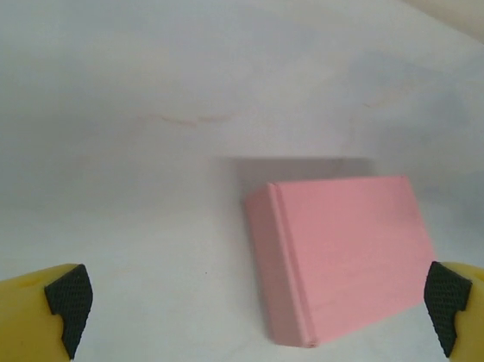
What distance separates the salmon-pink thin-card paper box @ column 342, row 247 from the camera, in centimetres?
Roughly 23.5 cm.
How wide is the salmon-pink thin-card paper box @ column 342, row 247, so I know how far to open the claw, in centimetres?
Roughly 10.0 cm.
